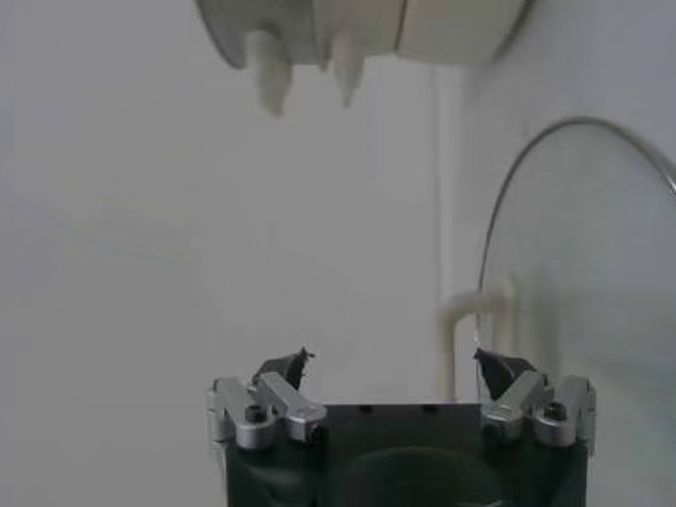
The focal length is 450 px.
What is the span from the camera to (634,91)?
0.638 feet

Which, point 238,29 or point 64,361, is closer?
point 238,29

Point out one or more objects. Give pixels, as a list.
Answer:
- white handle (470, 302)

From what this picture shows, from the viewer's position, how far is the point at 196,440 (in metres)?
0.58

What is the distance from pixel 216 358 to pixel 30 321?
0.23 m

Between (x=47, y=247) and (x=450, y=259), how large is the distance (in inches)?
19.92

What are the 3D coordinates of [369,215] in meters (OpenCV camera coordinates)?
(0.044, -0.051, 0.617)

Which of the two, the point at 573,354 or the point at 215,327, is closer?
the point at 573,354

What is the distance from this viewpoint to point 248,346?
59.5 cm

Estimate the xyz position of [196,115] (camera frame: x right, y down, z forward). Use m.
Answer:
(-0.186, -0.183, 0.613)

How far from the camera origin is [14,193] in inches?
23.47

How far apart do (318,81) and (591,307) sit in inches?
19.78

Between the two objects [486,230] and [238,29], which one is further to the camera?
[486,230]

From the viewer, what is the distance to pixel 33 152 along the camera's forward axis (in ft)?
1.97

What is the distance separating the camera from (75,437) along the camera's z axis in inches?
22.79

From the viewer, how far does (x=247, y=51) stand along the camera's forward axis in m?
0.33

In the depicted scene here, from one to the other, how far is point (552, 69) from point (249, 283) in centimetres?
43.9

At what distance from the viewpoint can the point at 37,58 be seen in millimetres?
602
